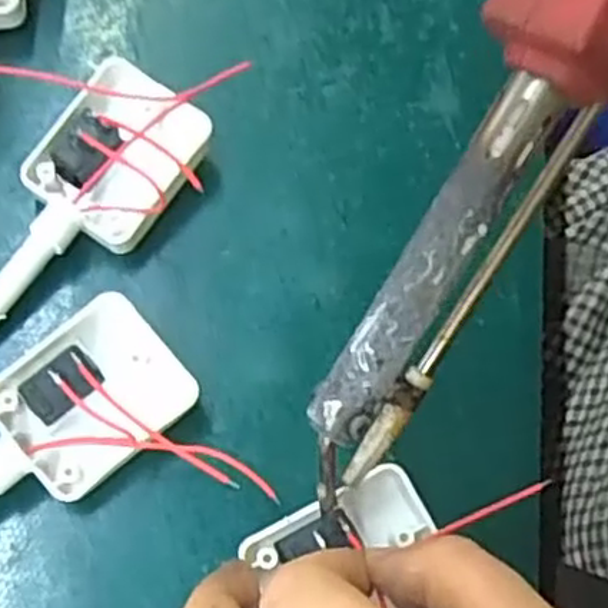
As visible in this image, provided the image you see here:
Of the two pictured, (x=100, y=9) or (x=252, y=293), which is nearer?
(x=252, y=293)

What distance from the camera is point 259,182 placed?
28.7 centimetres

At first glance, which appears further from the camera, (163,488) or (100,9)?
(100,9)

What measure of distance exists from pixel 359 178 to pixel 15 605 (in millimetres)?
160

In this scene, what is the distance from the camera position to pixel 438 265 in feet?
0.619

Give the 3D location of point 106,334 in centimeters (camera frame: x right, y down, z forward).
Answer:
(-5.3, 0.8, 24.3)

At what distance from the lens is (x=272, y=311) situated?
0.267 meters

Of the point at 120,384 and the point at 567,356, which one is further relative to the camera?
the point at 567,356

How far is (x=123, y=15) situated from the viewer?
31.0cm

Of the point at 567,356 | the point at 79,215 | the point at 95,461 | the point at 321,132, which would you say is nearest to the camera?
the point at 95,461

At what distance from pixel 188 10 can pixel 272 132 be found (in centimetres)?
5.3

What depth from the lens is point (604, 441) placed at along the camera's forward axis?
0.342 m

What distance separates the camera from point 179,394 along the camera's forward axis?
0.239m

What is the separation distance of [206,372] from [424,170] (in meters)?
0.092

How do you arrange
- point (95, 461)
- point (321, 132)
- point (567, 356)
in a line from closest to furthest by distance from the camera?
point (95, 461) < point (321, 132) < point (567, 356)

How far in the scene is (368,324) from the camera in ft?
0.632

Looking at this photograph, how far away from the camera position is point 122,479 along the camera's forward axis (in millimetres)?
241

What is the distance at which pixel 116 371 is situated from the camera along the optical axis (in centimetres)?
24.2

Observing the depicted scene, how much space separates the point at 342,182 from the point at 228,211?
0.118 feet

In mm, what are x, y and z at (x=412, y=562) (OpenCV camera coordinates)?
(24, 56, 193)

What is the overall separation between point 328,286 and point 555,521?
0.142 m

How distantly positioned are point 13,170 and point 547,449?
0.230 m

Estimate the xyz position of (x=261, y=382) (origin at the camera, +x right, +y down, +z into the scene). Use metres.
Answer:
(-0.012, 0.023, 0.257)
